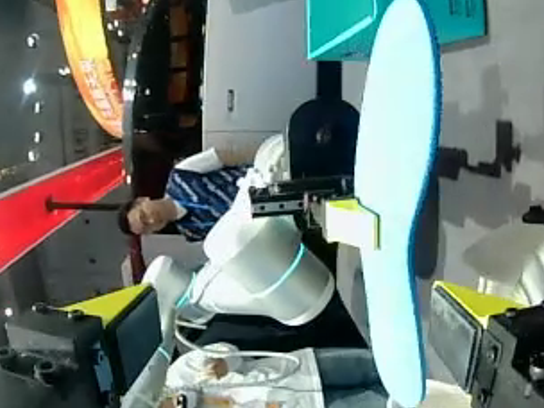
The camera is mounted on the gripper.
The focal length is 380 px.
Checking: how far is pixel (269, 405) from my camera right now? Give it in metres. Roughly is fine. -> About 1.42 metres from the camera.
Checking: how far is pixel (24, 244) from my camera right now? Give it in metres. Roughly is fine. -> About 5.42 metres from the camera.
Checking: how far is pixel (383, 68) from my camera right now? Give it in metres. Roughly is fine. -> About 0.20 metres from the camera.
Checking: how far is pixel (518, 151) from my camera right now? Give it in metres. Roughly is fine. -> About 0.32 metres from the camera.
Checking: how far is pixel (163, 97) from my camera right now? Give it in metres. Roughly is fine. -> About 2.66 metres from the camera.
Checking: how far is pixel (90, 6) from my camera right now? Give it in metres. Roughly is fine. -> About 5.17 metres from the camera.
